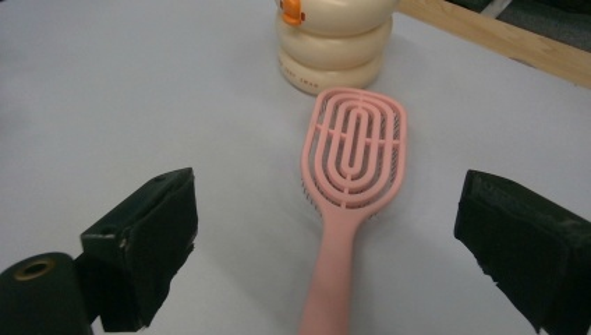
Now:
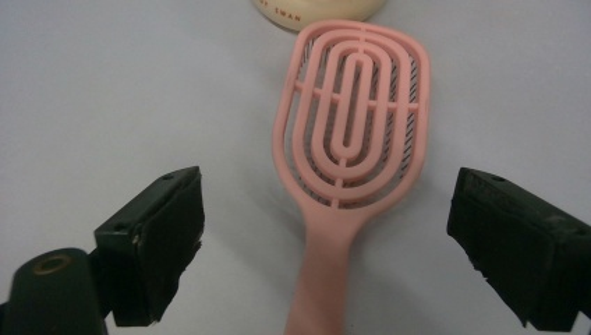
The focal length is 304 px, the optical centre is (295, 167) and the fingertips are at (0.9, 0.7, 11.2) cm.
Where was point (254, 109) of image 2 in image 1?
[283, 145]
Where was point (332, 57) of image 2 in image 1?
[340, 111]
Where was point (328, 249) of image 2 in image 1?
[337, 239]
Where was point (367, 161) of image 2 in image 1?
[365, 176]
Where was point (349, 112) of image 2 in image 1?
[352, 145]
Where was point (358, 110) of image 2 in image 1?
[359, 144]
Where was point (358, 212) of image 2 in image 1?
[360, 211]
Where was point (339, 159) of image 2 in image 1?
[346, 175]
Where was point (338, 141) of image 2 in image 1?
[345, 163]
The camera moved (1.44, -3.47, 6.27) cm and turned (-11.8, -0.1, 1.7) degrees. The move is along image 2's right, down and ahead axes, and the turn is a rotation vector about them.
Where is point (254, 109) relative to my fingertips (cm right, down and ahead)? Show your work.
In image 1: (283, 145)
Lens distortion: small
Corrected for the turn = (283, 145) rotated by (11.8, 0.1, -1.7) degrees = (281, 81)
Shift in y = 81 - 109 = -28 px
Pixels from centre = 81 - 167 = -86 px
Depth = (focal length * move down - pixels from centre * move ahead) / shift = (304 * (-3.47) - (-86) * 6.27) / (-28) = (-1054.88 - (-539.22)) / (-28) = -515.66 / (-28) = 18.4 cm
Right of the camera = (x - centre x) * depth / focal length = (254 - 295) * 18.4 / 304 = -2.5 cm
Down from the camera = (y - centre y) * depth / focal length = (109 - 167) * 18.4 / 304 = -3.5 cm
From the fingertips = (right, down, depth) - fingertips = (-2.5, -3.5, 18.4) - (0.9, 0.7, 11.2) = (-3.4, -4.2, 7.2) cm
Is that point where the fingertips would close? no
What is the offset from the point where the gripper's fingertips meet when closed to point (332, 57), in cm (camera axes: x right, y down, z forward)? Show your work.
In image 1: (340, 111)
Lens distortion: small
Corrected for the turn = (340, 111) rotated by (11.8, 0.1, -1.7) degrees = (341, 41)
Shift in y = 41 - 57 = -16 px
Pixels from centre = 41 - 167 = -126 px
Depth = (focal length * move down - pixels from centre * move ahead) / shift = (304 * (-3.47) - (-126) * 6.27) / (-16) = (-1054.88 - (-790.02)) / (-16) = -264.86 / (-16) = 16.6 cm
Right of the camera = (x - centre x) * depth / focal length = (332 - 295) * 16.6 / 304 = 2.0 cm
Down from the camera = (y - centre y) * depth / focal length = (57 - 167) * 16.6 / 304 = -6.0 cm
From the fingertips = (right, down, depth) - fingertips = (2.0, -6.0, 16.6) - (0.9, 0.7, 11.2) = (1.1, -6.7, 5.4) cm
Is that point where the fingertips would close? no
